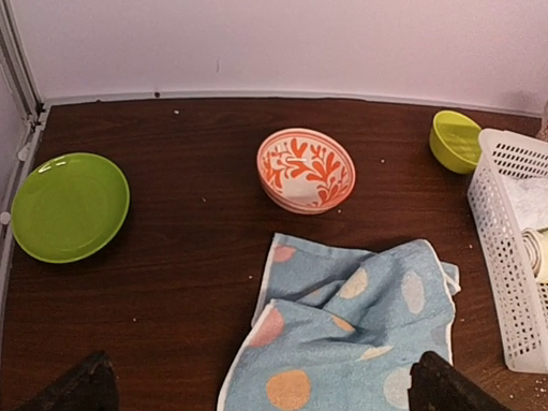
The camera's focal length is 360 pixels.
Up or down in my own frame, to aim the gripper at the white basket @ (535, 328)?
down

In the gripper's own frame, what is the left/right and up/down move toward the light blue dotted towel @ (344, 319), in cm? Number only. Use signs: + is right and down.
8.3, 17.6

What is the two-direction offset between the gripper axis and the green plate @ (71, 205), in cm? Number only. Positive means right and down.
-23.1, 9.2

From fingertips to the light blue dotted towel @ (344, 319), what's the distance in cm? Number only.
27.9

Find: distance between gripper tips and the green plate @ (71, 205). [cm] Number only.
37.8

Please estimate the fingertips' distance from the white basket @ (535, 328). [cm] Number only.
36.4

